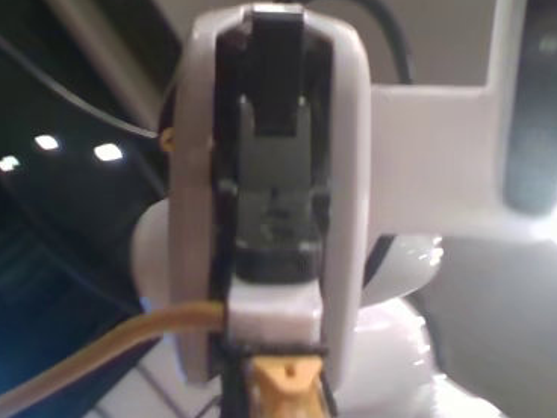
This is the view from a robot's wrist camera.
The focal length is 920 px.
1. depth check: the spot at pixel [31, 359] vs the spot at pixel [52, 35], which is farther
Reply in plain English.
It's the spot at pixel [31, 359].
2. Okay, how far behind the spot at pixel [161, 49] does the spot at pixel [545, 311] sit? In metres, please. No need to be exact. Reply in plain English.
0.4 m.
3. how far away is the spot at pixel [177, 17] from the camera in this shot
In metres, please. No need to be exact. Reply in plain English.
2.1 m, roughly.
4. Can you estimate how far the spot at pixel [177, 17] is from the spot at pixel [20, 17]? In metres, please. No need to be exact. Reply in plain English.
Approximately 0.4 m.
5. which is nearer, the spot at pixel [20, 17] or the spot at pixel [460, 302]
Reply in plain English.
The spot at pixel [20, 17] is the nearer one.
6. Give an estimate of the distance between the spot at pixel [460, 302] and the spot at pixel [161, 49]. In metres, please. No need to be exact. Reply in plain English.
1.2 m or so.
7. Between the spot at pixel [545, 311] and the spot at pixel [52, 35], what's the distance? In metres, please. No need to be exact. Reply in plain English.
I'd say 1.4 m.
